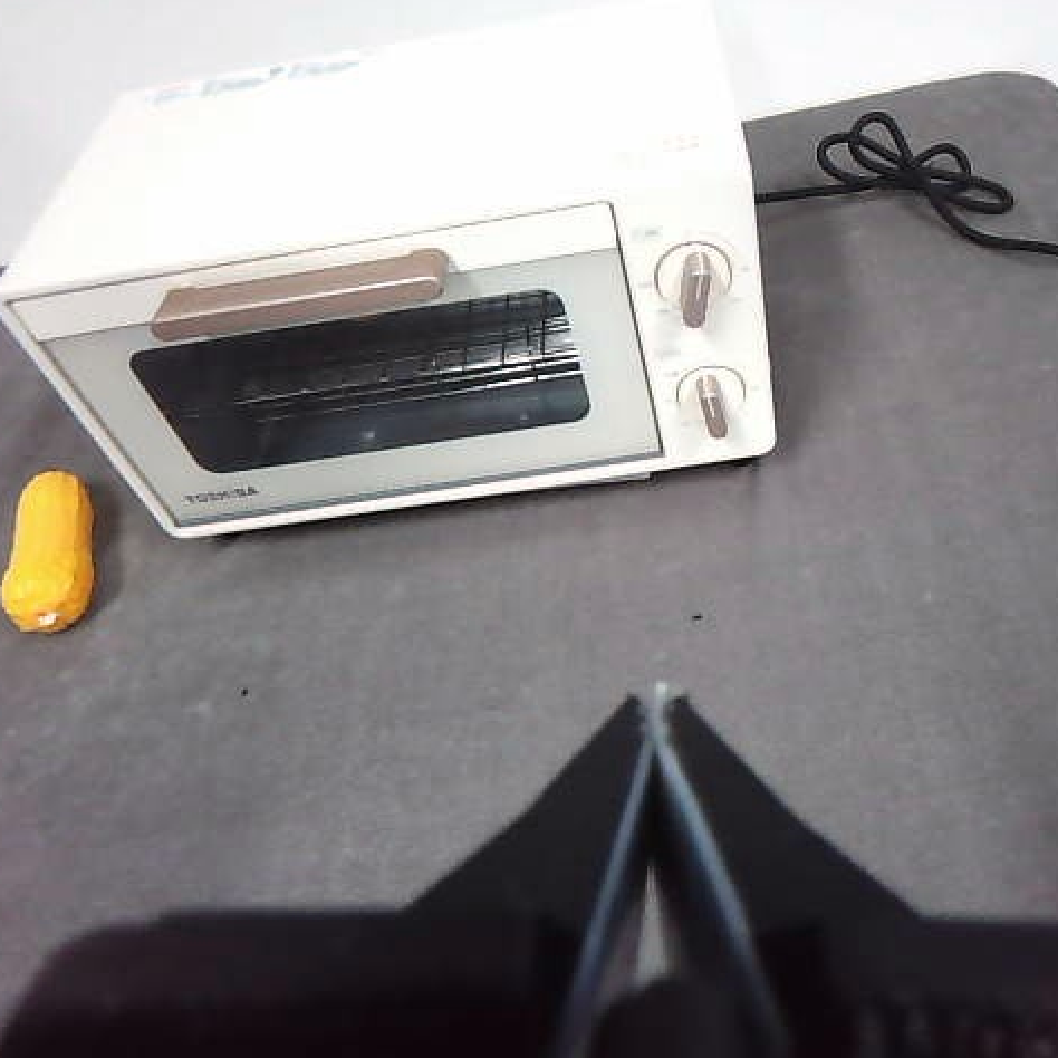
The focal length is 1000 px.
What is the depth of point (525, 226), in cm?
45.8
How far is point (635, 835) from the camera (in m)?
0.104
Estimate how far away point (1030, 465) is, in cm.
57.5
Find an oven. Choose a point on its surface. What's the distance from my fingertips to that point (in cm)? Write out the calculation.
Where the fingertips would meet: at (671, 765), depth ≈ 12.3 cm
Oven: at (378, 101), depth ≈ 53.9 cm
Ahead = object depth - fingertip depth = 53.9 - 12.3 = 41.6 cm
Right of the fingertips ≈ -15.3 cm
Down from the fingertips ≈ -25.5 cm
Distance = √(ahead² + right² + down²) = √(41.6² + (-15.3)² + (-25.5)²) = 51.1 cm
